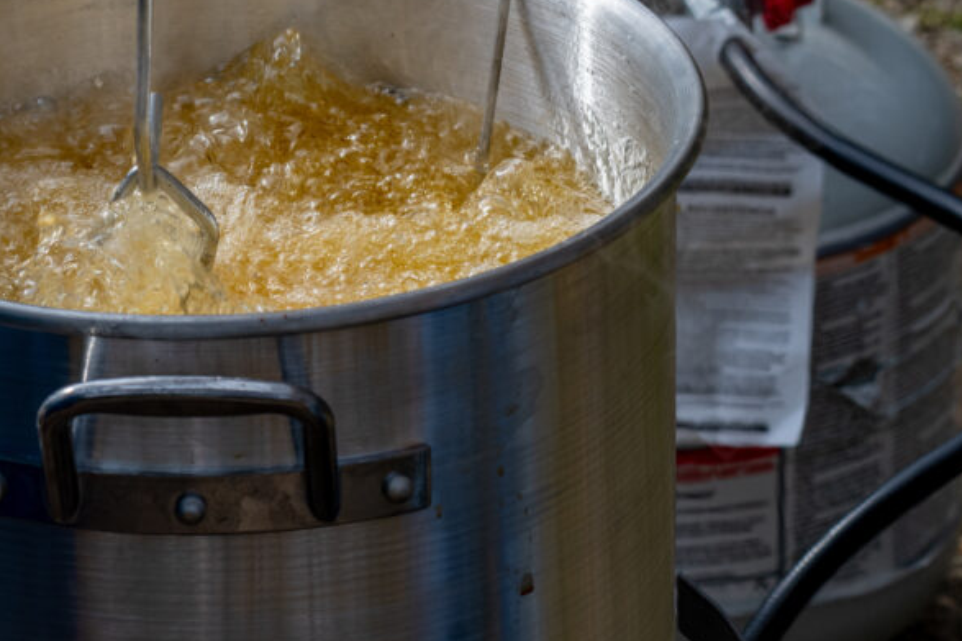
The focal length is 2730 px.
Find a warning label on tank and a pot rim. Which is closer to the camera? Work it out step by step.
Warning label on tank: at (744, 272), depth: about 132.7 cm
Pot rim: at (186, 323), depth: about 88.7 cm
Comparison: 88.7 < 132.7
Closer: pot rim
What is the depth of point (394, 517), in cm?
93.0
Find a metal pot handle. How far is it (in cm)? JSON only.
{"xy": [195, 489], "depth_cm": 90.9}
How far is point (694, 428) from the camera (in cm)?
133.7
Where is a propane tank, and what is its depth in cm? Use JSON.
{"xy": [767, 215], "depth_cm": 131.6}
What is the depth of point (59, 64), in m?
1.174
